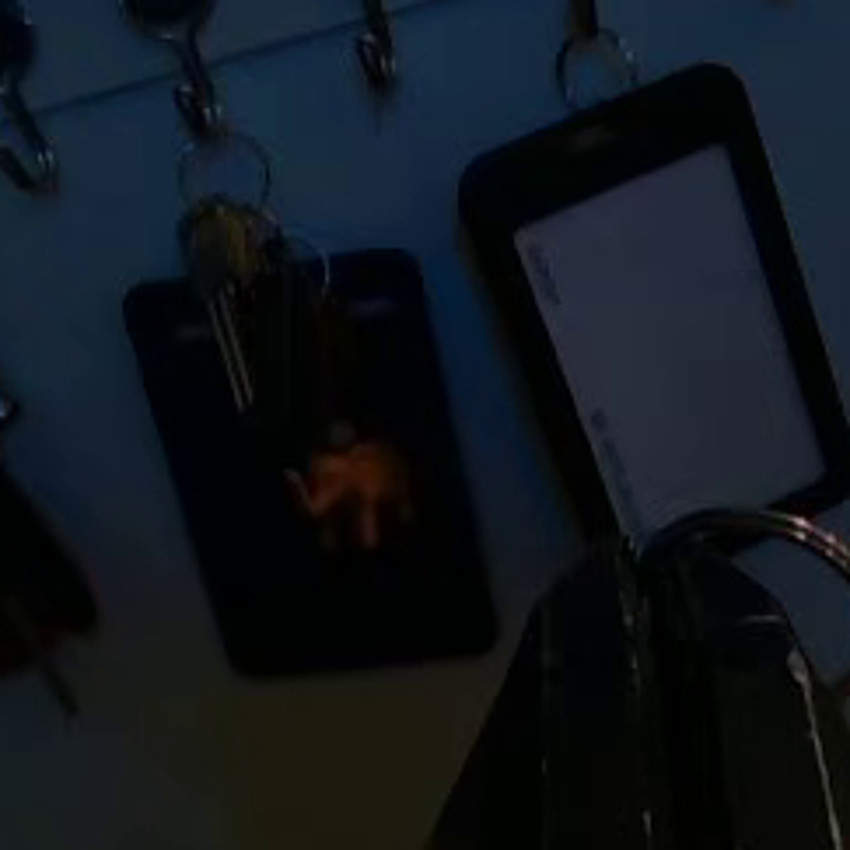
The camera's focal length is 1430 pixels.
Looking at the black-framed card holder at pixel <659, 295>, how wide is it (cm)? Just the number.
5.6
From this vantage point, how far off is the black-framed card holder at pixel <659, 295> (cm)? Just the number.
26.6
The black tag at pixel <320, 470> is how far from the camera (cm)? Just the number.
27.4
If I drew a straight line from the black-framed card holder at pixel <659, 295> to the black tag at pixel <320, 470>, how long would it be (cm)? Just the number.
7.3
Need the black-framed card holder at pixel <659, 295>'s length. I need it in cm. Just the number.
8.0
